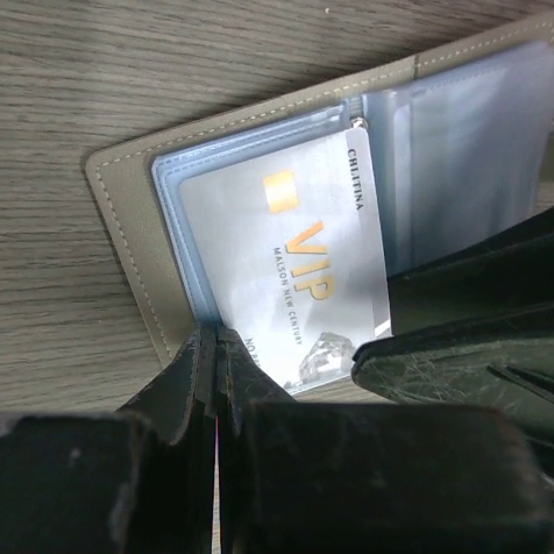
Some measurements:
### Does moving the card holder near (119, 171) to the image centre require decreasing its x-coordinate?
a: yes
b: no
b: no

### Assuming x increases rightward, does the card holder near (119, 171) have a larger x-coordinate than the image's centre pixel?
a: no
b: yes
a: no

